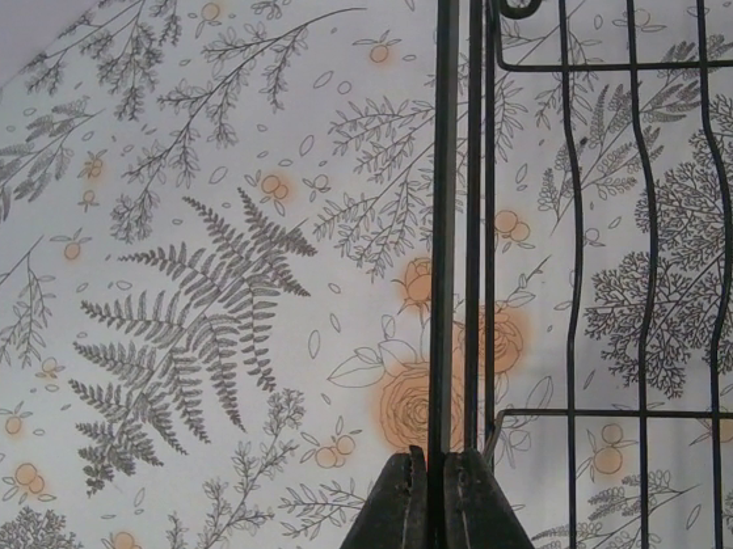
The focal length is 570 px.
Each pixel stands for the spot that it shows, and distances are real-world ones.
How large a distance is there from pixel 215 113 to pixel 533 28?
0.153m

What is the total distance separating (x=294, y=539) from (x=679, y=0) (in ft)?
0.945

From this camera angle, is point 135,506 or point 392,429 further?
point 135,506

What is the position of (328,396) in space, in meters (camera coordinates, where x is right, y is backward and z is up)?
(-0.016, -0.253, -0.054)

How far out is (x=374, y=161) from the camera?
25.8cm

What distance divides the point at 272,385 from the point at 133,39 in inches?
7.31

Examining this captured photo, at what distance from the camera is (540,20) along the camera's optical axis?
24.5 centimetres

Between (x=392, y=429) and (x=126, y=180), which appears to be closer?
(x=392, y=429)

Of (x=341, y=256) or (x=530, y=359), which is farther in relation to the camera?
(x=341, y=256)

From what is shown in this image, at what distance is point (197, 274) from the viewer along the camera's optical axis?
27.4 centimetres

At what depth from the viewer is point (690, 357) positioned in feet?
0.716

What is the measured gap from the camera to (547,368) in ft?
0.760

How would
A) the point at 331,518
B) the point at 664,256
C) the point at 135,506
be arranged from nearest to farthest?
the point at 664,256 → the point at 331,518 → the point at 135,506

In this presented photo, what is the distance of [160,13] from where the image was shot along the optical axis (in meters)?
0.292

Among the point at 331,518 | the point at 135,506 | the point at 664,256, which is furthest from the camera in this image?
the point at 135,506

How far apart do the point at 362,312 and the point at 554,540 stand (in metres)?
0.124

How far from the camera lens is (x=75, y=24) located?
0.303m

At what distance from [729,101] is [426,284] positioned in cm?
15.0

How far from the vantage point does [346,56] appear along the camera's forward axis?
266 mm

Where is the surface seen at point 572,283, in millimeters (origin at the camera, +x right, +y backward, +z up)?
(87, -232, -4)

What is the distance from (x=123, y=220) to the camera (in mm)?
286

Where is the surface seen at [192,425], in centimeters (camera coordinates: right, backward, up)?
(-7.9, -26.8, -6.9)

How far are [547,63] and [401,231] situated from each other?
0.098 meters
